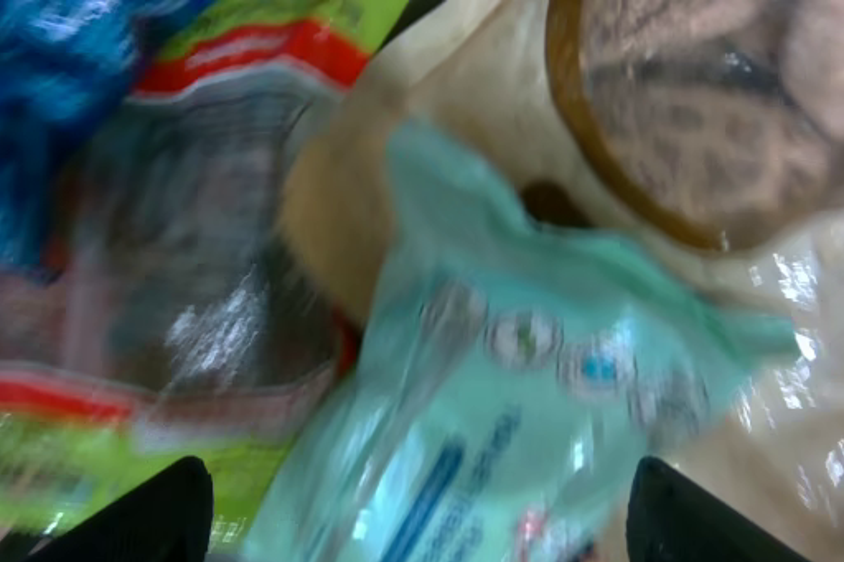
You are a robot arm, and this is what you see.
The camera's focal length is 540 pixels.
1. Wrist camera view: which way, up or down, to aim the gripper at the green packet seen at x=553, y=363?
up
2. Check: the beige bag seen at x=816, y=460 lies to the left of the end effector? (Y/N)
N
3. What lateral correction lines the TCP up with the green packet seen at x=553, y=363?
2.7 centimeters to the right
4. The green packet seen at x=553, y=363: how far in front of the fingers, along the direction the hand points?
about 1.3 centimeters
